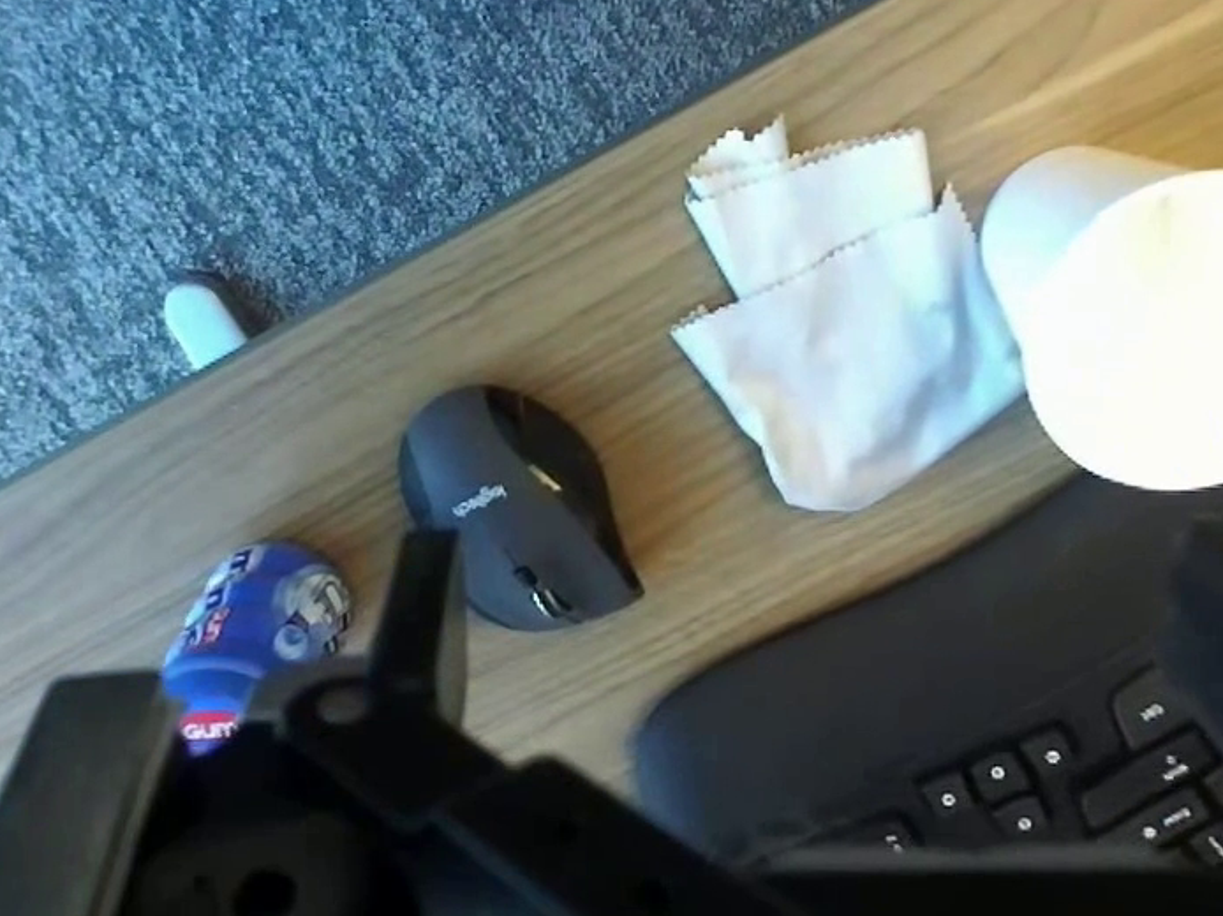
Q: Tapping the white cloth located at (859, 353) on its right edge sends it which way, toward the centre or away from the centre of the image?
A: toward the centre
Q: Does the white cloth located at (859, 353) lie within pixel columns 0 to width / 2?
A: no
